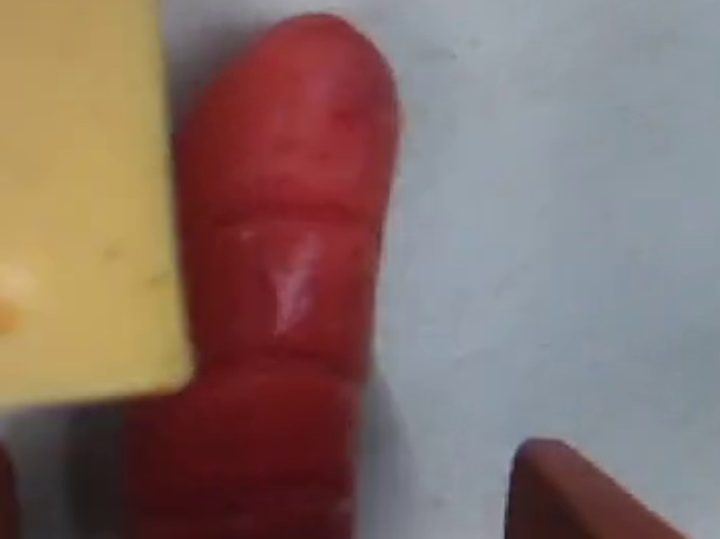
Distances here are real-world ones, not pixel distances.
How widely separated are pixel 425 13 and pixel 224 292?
5.3 cm

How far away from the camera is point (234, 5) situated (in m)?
0.127

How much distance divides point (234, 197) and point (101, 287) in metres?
0.027

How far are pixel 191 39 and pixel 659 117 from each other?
0.237 ft

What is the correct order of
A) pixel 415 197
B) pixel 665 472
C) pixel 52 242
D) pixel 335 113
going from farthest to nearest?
pixel 665 472
pixel 415 197
pixel 335 113
pixel 52 242

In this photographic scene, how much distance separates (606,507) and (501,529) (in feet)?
0.195

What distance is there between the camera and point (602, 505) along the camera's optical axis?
10.2 centimetres

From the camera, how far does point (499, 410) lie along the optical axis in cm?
15.5

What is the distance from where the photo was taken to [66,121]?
0.089 m

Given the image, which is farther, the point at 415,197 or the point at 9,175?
the point at 415,197

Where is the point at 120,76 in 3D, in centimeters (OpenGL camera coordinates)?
(-2.2, 1.8, -9.2)

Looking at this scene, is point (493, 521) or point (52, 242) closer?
point (52, 242)

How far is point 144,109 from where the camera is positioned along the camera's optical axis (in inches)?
3.62

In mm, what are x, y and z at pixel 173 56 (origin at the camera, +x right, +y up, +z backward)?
(-23, 27, -125)

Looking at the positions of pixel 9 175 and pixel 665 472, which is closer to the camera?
pixel 9 175

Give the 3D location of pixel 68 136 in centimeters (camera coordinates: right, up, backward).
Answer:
(-2.6, 1.2, -8.8)

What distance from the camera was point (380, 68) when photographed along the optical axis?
117mm

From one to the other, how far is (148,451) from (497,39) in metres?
0.074

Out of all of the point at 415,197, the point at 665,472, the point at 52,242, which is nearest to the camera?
the point at 52,242

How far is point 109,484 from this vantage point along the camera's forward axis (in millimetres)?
132

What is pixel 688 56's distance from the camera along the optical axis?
15.6 centimetres

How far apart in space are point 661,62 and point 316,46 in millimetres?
64

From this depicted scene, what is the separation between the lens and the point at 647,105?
155 mm
